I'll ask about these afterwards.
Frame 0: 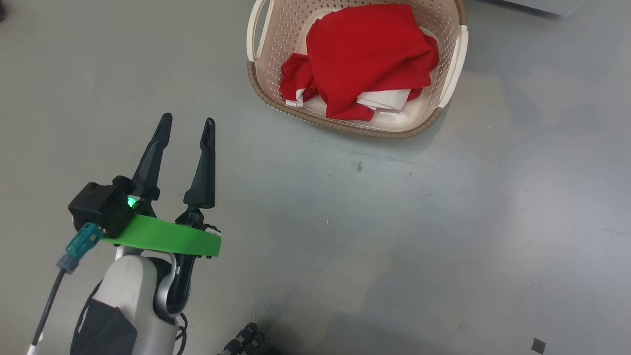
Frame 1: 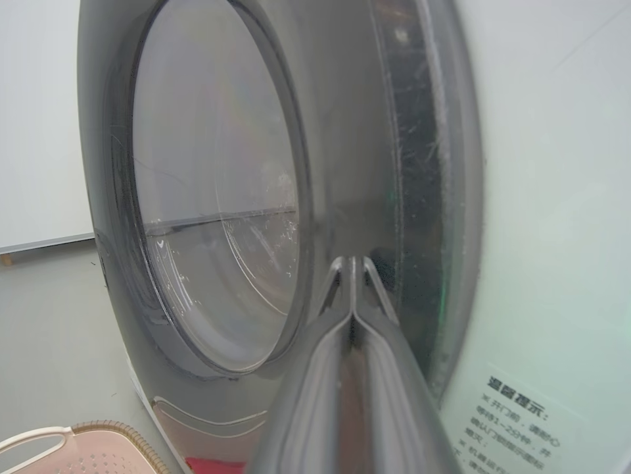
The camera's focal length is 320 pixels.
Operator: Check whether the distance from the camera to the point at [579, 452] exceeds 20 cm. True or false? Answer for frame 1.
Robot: false
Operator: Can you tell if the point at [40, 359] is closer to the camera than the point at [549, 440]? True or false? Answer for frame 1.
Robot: false
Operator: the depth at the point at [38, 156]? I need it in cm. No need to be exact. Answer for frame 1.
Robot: Somewhere near 88 cm.
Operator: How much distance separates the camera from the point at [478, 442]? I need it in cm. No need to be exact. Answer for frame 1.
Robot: The point at [478, 442] sits about 11 cm away.
